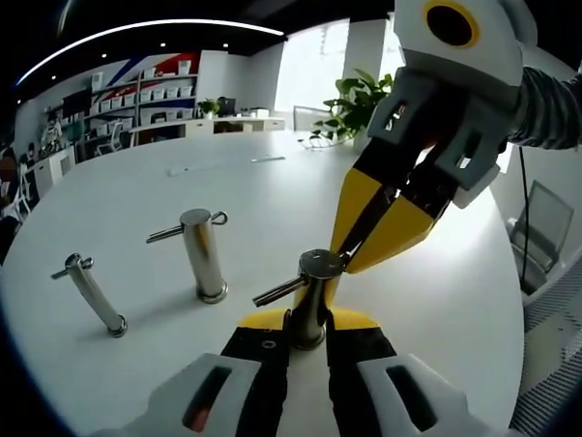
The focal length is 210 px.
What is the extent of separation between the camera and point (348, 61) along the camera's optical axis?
2.233m

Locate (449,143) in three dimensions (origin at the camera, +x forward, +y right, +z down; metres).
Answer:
(0.076, 0.080, -0.039)

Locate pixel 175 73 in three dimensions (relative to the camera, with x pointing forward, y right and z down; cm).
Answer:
(344.6, -287.4, -347.8)

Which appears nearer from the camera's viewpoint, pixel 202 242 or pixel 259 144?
pixel 202 242

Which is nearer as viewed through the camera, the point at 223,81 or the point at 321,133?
the point at 321,133

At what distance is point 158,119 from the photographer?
3.615 m

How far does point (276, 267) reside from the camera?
0.173m

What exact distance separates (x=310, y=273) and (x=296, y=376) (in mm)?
68

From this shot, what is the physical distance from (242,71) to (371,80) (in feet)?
17.402

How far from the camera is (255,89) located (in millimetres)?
4360

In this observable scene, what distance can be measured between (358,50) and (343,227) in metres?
3.201

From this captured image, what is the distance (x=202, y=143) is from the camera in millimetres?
669

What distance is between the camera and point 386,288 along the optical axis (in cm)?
15.6

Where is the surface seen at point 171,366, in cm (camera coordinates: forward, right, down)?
(8.2, -7.3, 8.8)

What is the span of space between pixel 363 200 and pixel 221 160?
44.2 cm

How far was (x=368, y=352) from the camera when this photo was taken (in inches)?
2.41

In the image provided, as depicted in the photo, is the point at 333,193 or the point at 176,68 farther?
the point at 176,68

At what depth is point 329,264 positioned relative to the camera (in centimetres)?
8.7

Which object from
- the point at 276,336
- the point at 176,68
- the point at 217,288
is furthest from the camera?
the point at 176,68

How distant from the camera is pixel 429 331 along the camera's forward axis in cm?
11.3

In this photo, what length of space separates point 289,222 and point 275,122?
3.218 m

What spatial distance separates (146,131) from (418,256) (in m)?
4.564

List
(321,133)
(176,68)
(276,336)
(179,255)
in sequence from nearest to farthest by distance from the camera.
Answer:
(276,336) < (179,255) < (321,133) < (176,68)
